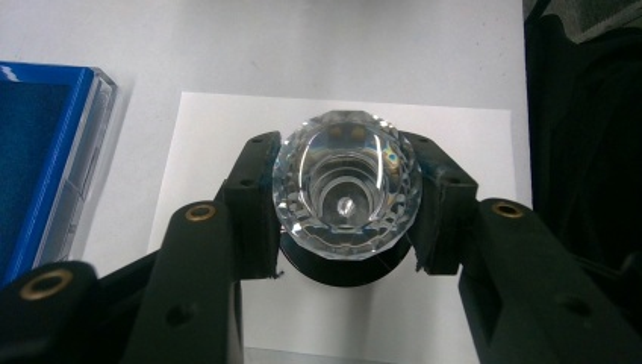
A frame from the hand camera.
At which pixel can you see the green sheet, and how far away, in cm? I can't see the green sheet here.
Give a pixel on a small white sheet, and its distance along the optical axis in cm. x=227, y=129, 14.7 centimetres
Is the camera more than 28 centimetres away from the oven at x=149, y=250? No oven in view, so I can't say.
